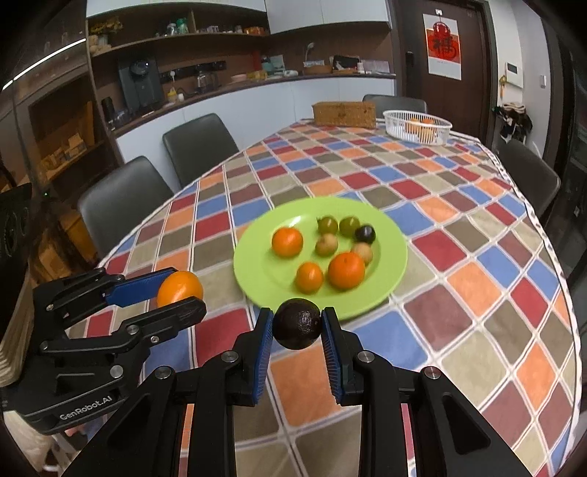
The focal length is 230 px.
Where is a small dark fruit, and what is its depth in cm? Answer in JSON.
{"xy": [297, 323], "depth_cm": 10.8}
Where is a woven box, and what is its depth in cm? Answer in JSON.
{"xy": [344, 113], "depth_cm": 75.9}
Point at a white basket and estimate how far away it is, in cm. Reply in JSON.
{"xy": [417, 126], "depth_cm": 56.5}
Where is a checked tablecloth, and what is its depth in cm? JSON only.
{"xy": [458, 330], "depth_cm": 18.6}
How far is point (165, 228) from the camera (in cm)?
41.0
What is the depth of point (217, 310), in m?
0.250
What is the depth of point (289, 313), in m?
0.112
